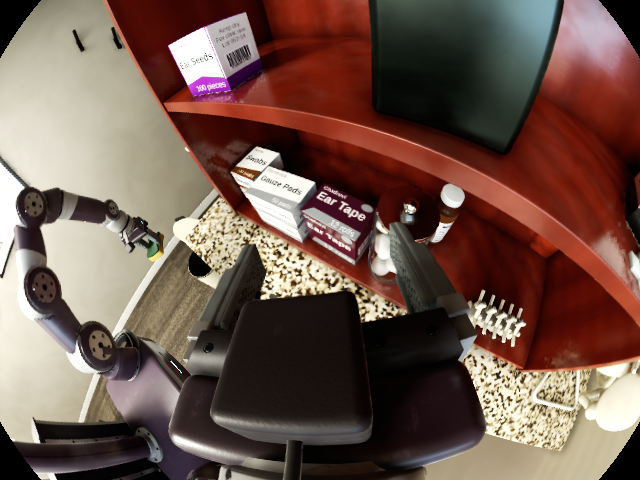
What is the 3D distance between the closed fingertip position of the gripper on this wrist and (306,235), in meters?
0.357

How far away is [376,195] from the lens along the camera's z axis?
554mm

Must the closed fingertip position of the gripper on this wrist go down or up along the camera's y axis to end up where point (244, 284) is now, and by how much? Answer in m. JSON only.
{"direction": "down", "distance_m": 0.019}

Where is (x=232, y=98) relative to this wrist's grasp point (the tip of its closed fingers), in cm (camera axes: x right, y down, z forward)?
(-10.2, -16.8, 4.5)

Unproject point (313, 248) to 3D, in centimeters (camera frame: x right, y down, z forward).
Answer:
(-1.5, 1.9, 50.8)

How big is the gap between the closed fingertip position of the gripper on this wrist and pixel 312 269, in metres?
0.359

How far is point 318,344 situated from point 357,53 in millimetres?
350

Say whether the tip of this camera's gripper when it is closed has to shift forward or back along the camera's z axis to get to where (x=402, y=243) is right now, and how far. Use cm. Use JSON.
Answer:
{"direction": "back", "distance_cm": 3.6}

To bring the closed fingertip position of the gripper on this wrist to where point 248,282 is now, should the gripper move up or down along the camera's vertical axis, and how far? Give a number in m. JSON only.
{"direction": "down", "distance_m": 0.020}

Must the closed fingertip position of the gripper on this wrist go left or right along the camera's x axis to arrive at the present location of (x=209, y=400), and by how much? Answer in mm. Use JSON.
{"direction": "left", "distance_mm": 37}

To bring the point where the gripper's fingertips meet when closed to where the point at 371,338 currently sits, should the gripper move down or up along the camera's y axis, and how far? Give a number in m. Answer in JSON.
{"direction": "down", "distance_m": 0.024}

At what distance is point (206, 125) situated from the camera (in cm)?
39.0

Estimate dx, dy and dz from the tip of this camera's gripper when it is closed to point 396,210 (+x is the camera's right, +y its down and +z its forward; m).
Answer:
(0.104, -0.048, 0.137)

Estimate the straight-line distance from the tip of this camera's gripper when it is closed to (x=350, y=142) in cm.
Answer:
8.6

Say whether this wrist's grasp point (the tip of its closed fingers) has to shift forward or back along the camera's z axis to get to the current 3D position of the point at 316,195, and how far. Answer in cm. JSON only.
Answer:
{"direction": "forward", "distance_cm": 27.4}

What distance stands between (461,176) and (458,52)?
8.0 cm

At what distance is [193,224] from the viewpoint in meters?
1.159

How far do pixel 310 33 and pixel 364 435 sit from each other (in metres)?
0.569

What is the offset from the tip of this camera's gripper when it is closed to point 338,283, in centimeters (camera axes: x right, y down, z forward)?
(3.8, 9.0, 32.9)

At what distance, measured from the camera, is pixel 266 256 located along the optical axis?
54.3 centimetres
